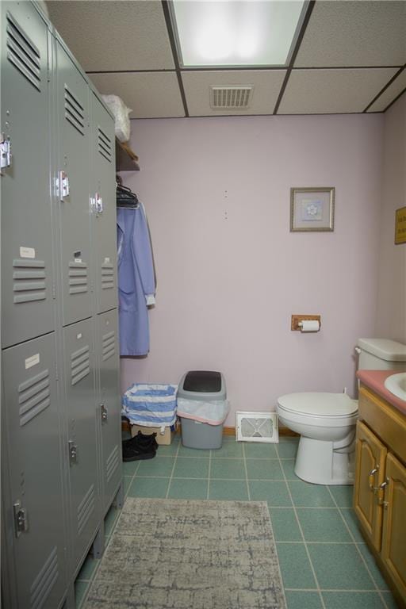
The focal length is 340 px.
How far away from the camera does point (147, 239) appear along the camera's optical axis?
8.25 ft

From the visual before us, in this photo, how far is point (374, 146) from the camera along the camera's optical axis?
2539mm

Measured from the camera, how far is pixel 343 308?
8.68 ft

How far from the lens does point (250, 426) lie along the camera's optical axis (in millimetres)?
2697

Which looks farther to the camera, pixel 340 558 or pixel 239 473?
pixel 239 473

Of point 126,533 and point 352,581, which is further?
point 126,533

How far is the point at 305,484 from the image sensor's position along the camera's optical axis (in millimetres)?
2117

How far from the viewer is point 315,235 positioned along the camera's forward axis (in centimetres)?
262

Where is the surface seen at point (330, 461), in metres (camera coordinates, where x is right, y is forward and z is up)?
(0.79, 2.10, -0.97)

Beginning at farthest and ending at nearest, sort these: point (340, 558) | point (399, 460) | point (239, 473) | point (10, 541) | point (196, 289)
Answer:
point (196, 289) > point (239, 473) > point (340, 558) > point (399, 460) > point (10, 541)

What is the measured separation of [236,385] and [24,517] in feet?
6.42

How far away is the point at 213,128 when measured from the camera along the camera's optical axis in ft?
8.43

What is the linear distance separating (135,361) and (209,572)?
1.57 m

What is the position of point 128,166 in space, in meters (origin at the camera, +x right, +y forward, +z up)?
(-0.55, 2.52, 1.02)

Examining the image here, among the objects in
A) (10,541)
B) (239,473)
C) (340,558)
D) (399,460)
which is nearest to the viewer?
(10,541)

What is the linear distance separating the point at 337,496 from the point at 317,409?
0.50 metres

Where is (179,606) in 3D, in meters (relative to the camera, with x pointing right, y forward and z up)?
(-0.09, 1.33, -1.18)

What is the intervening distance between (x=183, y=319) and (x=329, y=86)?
1859 mm

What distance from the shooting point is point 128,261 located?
254cm

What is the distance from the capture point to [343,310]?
265cm

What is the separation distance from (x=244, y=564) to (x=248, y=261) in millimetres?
1895

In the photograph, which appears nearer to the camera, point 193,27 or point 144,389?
point 193,27

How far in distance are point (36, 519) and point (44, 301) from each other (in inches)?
26.1
